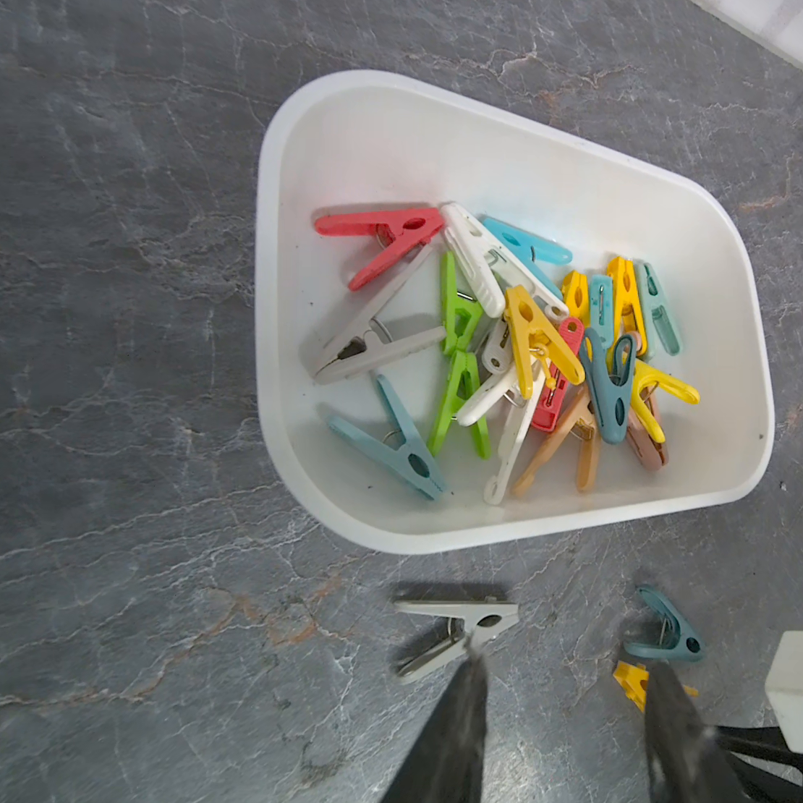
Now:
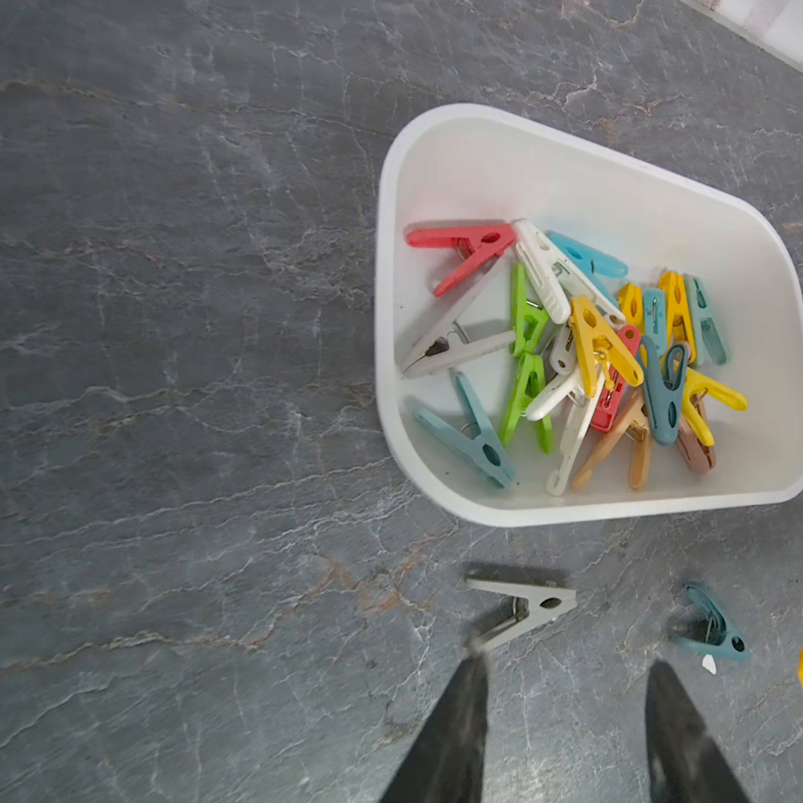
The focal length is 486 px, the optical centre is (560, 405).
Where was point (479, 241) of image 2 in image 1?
[402, 228]
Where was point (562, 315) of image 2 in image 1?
[496, 308]
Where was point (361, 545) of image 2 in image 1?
[269, 574]
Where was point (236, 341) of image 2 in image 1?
[107, 349]
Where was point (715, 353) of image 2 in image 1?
[668, 342]
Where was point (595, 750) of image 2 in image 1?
[542, 769]
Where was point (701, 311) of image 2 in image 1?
[652, 298]
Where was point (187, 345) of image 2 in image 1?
[42, 356]
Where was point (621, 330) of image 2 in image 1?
[562, 323]
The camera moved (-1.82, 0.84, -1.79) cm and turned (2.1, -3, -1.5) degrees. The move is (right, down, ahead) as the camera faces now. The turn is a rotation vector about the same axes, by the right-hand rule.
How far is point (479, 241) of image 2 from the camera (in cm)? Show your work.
Same point in image 1: (402, 228)
Lens distortion: small, but non-square pixels can throw off triangulation
Estimated depth ≈ 24.7 cm
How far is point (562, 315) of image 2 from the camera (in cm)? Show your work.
Same point in image 1: (496, 308)
Lens distortion: small
Without the rotation = (496, 308) rotated by (-2.1, 3, 1.5) degrees = (524, 326)
Parallax in x = 524 - 562 = -38 px
Pixels from centre = 524 - 560 = -36 px
Depth = (focal length · move right - pixels from centre · move ahead) / parallax = (486 · (-1.82) - (-36) · (-1.79)) / (-38) = (-884.52 - 64.44) / (-38) = -948.96 / (-38) = 25.0 cm
